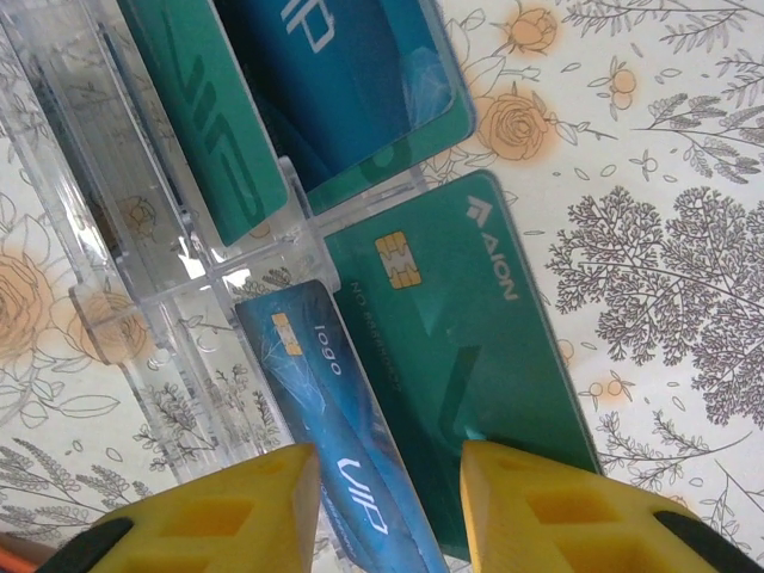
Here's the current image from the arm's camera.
Query: Would a gripper moving from the green card @ (466, 322) to the blue card @ (328, 407) need to go leftward in the frame?
Result: Yes
Query: Packing a shelf left to right in the order shown in the photo, does the blue card @ (328, 407) go in after or before the green card @ (466, 322)?
Result: Before
